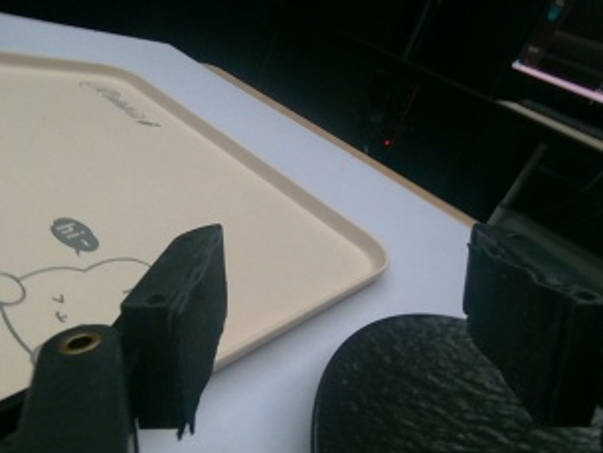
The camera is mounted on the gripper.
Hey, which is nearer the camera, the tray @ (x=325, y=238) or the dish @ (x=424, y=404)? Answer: Should be the dish.
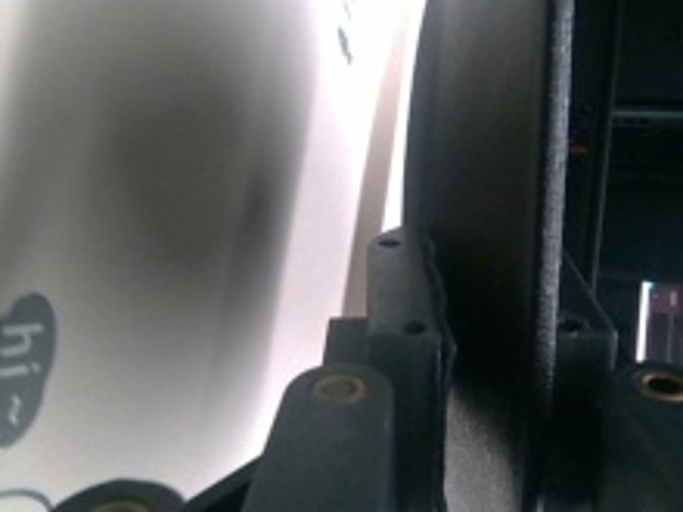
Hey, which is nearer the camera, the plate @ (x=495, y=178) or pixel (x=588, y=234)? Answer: Should be the plate @ (x=495, y=178).
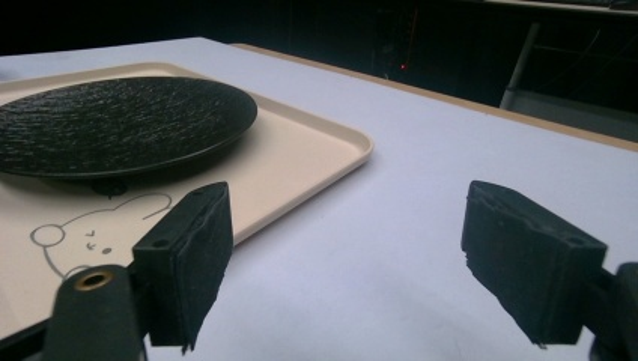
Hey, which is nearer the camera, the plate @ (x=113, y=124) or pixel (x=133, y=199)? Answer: Should be pixel (x=133, y=199).
